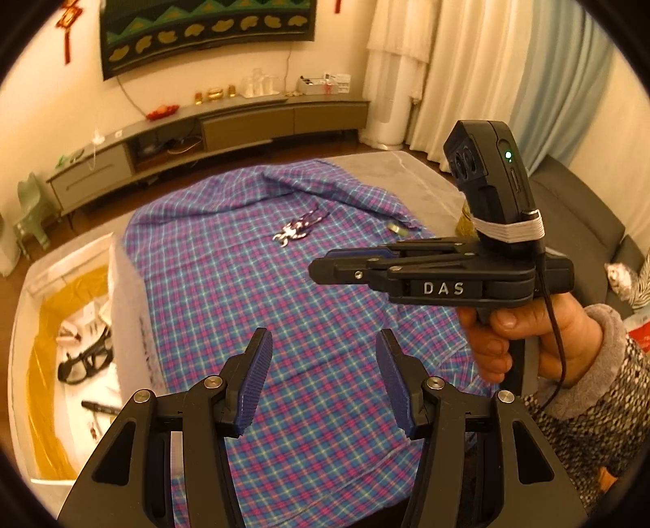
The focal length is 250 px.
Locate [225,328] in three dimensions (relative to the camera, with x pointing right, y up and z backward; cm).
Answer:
(-13.0, -8.0, -31.5)

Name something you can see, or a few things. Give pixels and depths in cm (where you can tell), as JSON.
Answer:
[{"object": "plaid cloth", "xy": [252, 284], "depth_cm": 36.5}, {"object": "dark pen", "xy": [100, 407]}, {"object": "white foam container", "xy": [122, 284], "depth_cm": 23.6}]

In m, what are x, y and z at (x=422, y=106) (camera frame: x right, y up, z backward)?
(0.769, 1.245, -1.512)

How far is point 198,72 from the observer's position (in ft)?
3.624

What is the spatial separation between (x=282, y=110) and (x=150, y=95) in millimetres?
916

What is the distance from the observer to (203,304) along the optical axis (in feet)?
1.103

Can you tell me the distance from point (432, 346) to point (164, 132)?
1.842 metres

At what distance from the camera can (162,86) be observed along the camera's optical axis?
1.042 m

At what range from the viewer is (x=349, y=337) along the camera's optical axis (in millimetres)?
321

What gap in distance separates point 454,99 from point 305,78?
3.616 feet

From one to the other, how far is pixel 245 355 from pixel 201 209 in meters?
0.447

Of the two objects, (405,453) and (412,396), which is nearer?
(412,396)

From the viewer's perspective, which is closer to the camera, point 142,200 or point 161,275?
point 161,275

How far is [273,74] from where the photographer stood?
136.1 centimetres

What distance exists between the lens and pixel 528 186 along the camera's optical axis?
0.089 m

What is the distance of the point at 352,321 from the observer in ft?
1.104

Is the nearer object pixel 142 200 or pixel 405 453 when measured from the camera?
pixel 405 453

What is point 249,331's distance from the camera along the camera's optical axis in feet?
1.036
